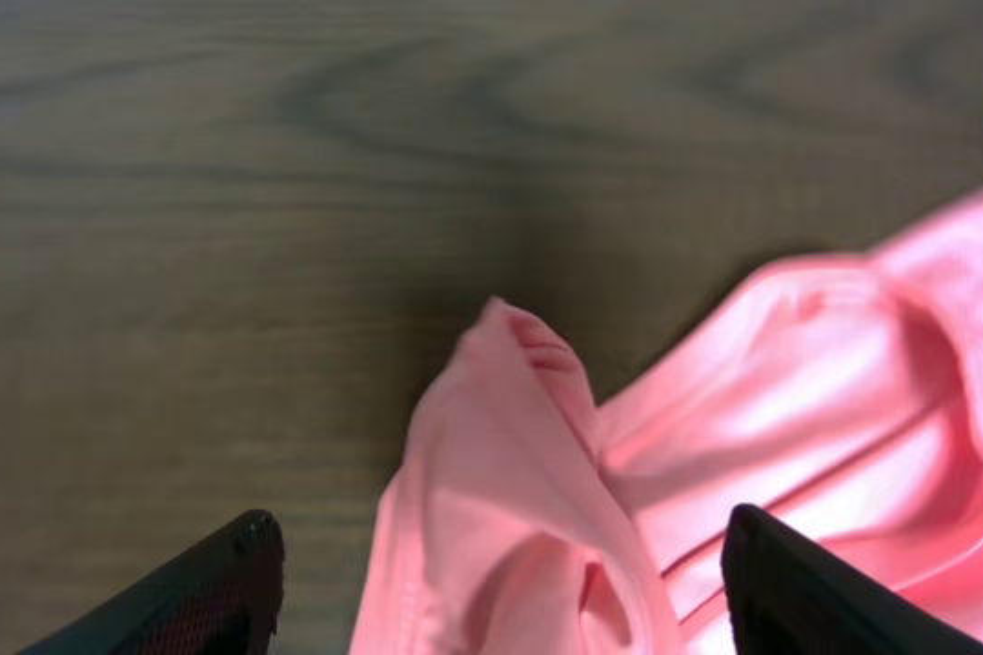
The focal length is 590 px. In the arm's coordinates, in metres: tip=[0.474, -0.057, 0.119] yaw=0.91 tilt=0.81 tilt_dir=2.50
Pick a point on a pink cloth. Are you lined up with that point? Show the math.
Pink cloth: at (852, 406)
Going straight down, the gripper lands at: (492, 541)
Gap right in the image ~ 0.139 m
Gap up in the image ~ 0.051 m
Image right, in the arm's axes = (cos(yaw), sin(yaw)) = (cos(0.91), sin(0.91)) = (0.614, 0.790)
Image up, in the arm's axes = (-sin(yaw), cos(yaw)) = (-0.790, 0.614)
Move = gap right * image right + gap up * image up = 0.139 * (0.614, 0.790) + 0.051 * (-0.790, 0.614) = (0.045, 0.141) m
New position = tip + move = (0.474, -0.057) + (0.045, 0.141) = (0.519, 0.084) m
Length of the move = sqrt(0.045**2 + 0.141**2) = 0.148 m
Lined up (within 0.02 m)? 0.148 >= 0.02, so no
